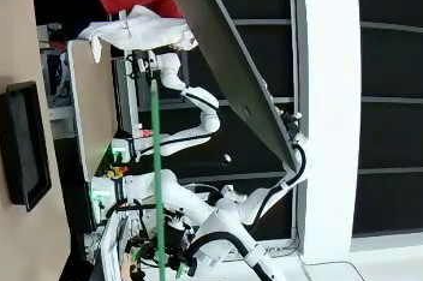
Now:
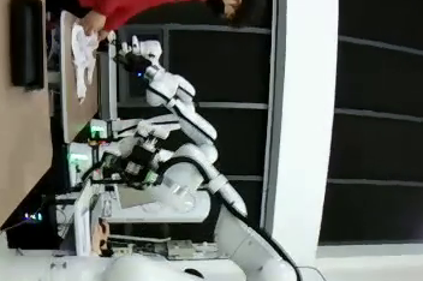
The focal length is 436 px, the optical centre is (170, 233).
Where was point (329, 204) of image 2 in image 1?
[361, 196]
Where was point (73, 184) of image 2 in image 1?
[98, 221]
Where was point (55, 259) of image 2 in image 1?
out of view
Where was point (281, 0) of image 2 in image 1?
out of view
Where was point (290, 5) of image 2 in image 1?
out of view
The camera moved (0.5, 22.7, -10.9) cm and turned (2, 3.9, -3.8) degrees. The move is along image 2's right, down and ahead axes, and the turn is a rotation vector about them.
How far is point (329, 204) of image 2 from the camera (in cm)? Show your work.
Same point in image 1: (361, 196)
Lens distortion: too large to triangulate
Depth by eye ≈ 529.7 cm
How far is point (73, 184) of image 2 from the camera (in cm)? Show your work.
Same point in image 1: (98, 221)
Lens distortion: small
Without the rotation = (98, 221) rotated by (-2, -3.9, 3.8) degrees = (68, 230)
Disparity in y = 230 - 184 = 46 px
Pixels from centre = 230 - 233 = -3 px
Depth = (focal length × move down - pixels from centre × move ahead) / disparity = (436 × 22.7 - (-3) × (-10.9)) / 46 = (9897.2 - 32.7) / 46 = 9864.5 / 46 = 214.4 cm
